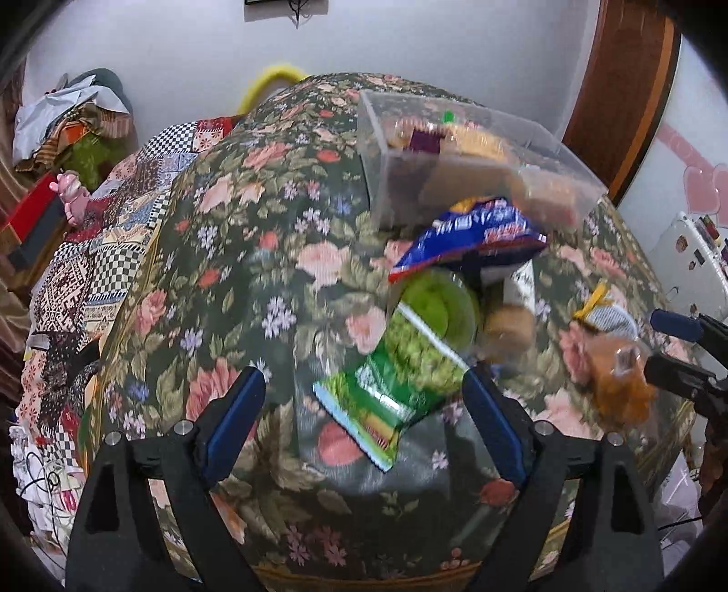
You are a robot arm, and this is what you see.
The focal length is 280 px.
[request] Estimate the camera's range to the blue bag. Answer in mm.
[reply] 144
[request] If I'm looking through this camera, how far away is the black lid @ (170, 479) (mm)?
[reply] No black lid in this image
[request] Do you have the dark floral cloth in sight?
[reply] Yes
